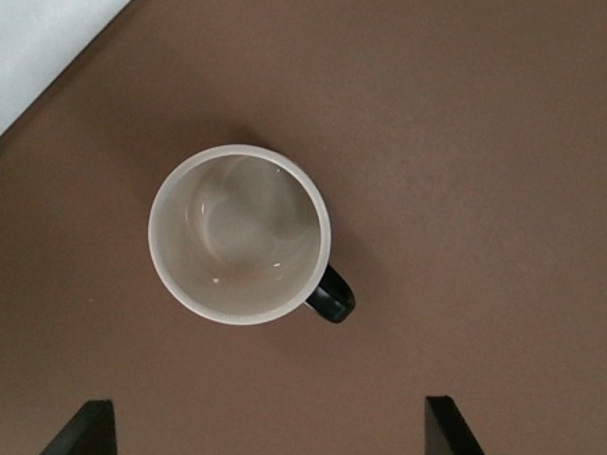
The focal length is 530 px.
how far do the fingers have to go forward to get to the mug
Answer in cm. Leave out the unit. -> 19.6
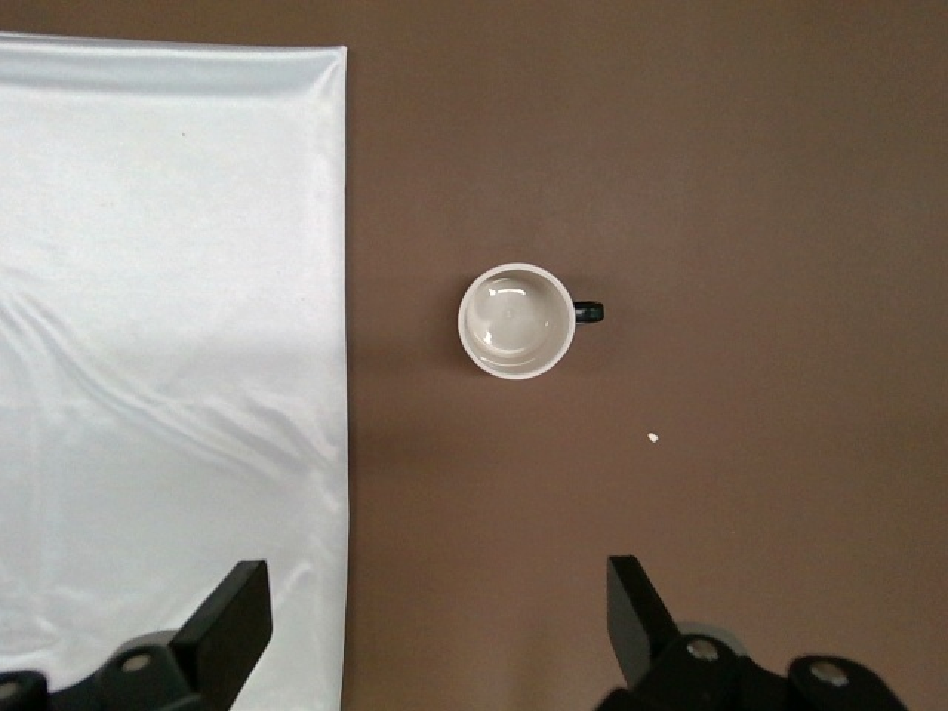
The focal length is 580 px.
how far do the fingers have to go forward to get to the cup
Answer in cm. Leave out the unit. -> 38.2
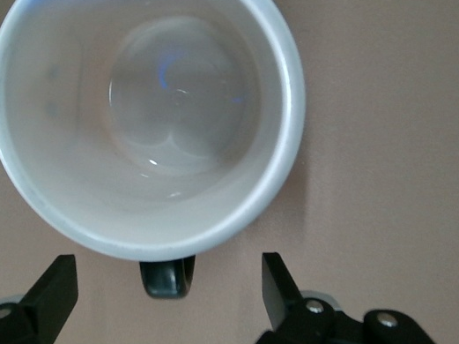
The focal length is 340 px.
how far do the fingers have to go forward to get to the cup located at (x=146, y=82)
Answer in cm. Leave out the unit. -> 3.0
